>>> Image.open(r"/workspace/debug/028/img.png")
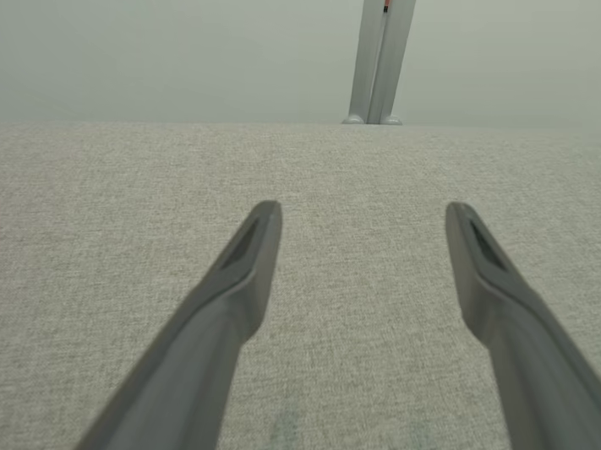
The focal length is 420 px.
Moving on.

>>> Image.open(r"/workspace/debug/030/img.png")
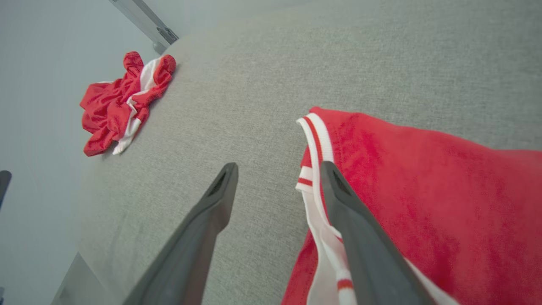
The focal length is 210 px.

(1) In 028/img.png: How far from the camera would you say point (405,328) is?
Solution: 0.18 metres
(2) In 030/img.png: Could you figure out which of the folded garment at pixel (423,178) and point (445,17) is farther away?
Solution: Point (445,17)
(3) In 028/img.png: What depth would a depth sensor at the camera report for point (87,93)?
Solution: 0.59 metres
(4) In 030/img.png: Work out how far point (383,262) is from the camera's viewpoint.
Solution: 0.06 metres
